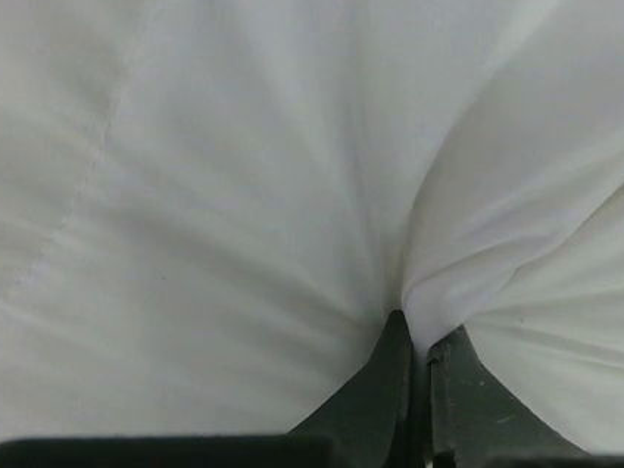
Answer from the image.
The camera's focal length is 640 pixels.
Input: Distance of the pillow located at (233, 111) from the lens, in m? Leave out the unit.
Output: 0.178
Input: Distance of the surface at (115, 315) from the lens, in m? Leave out the unit.
Output: 0.202
Input: Distance of the surface at (218, 424) from the lens, in m? Leave out the unit.
Output: 0.203
